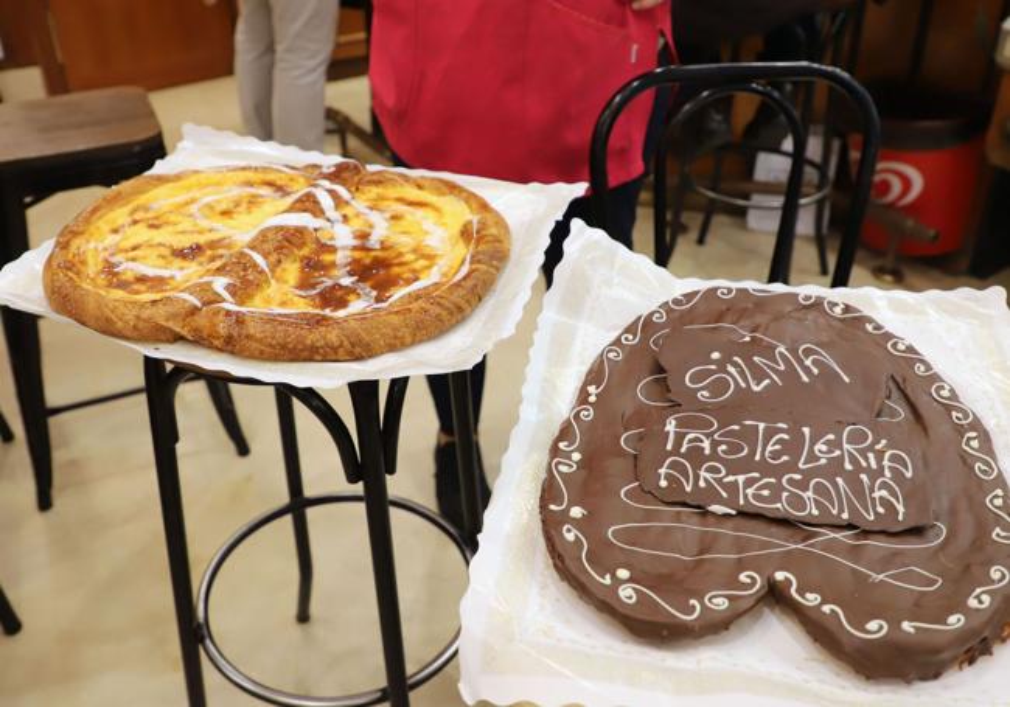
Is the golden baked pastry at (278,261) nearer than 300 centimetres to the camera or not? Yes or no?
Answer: yes
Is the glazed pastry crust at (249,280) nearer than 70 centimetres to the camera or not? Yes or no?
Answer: no
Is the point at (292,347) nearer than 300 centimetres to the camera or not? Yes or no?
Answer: yes
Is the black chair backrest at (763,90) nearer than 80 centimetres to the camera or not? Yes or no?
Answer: no
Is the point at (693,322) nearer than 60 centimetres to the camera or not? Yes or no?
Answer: no
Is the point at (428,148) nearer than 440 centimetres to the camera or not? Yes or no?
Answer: yes
